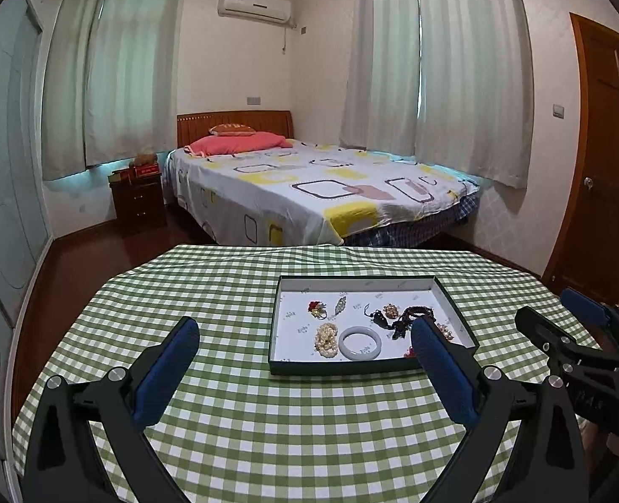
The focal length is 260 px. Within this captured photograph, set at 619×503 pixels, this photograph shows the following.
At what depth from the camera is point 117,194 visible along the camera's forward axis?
5.353ft

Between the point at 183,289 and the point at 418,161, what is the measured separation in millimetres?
1885

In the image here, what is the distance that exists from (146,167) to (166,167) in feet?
0.90

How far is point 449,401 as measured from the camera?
7.1cm

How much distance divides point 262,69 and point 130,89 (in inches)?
57.91

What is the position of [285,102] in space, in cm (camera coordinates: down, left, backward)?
(-177.8, 28.0, -273.9)

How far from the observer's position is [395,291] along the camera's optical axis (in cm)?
52.1

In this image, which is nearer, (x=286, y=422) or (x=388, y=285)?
(x=286, y=422)

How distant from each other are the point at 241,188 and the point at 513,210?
5.641 feet

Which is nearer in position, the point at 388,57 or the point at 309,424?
the point at 309,424

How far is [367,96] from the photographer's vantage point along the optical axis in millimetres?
1909

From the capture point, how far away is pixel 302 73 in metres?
2.46

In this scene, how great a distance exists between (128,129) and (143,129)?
0.15 m

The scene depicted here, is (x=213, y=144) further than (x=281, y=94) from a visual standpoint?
No

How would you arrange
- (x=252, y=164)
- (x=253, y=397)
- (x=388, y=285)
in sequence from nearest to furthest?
(x=253, y=397) < (x=388, y=285) < (x=252, y=164)

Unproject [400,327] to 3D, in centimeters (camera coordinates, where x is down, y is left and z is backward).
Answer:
(13.4, -16.1, -42.6)

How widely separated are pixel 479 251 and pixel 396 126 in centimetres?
115.4

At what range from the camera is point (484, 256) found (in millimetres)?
1620

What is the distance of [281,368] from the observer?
0.33m

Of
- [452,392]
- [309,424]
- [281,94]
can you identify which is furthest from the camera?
[281,94]

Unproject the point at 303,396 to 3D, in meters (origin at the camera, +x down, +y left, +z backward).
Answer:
(0.194, 0.007, -0.309)

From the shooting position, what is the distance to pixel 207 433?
244 mm

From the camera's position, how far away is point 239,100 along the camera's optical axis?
2.38m
